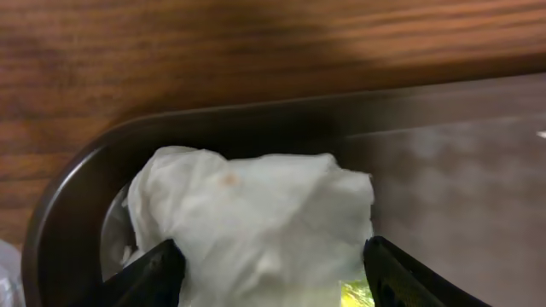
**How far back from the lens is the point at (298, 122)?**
10.6 cm

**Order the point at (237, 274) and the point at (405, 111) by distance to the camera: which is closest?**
the point at (237, 274)

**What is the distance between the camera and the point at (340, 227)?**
9.4 cm

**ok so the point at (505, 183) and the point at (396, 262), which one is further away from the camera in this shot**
the point at (505, 183)

